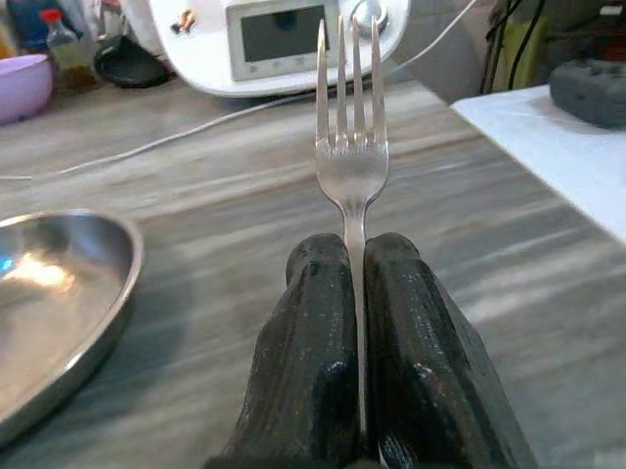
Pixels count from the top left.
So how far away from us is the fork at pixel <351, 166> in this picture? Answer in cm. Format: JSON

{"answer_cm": 12.4}

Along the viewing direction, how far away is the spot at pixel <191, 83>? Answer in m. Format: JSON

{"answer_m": 0.416}

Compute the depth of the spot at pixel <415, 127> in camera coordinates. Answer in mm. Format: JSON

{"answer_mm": 315}

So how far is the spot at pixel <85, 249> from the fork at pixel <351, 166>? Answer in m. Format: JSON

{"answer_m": 0.151}

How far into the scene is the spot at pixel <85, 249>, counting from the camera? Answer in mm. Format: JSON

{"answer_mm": 201}

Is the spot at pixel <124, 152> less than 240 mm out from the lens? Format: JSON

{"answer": false}

